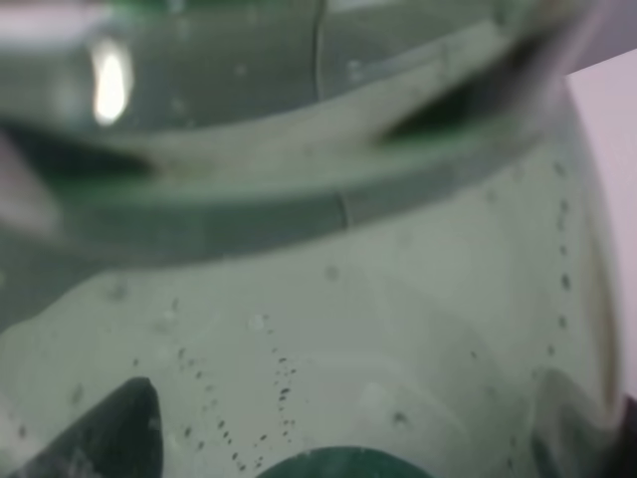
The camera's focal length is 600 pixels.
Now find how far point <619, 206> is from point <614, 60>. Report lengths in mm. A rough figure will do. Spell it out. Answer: one hundred twenty-one millimetres
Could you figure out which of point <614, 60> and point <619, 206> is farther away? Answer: point <614, 60>
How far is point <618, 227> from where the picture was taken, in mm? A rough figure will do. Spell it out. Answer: three hundred one millimetres
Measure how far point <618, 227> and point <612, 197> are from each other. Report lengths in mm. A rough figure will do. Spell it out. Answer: twenty-one millimetres
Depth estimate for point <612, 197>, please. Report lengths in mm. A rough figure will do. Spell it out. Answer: three hundred fifteen millimetres
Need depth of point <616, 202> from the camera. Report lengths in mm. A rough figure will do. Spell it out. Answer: three hundred thirteen millimetres
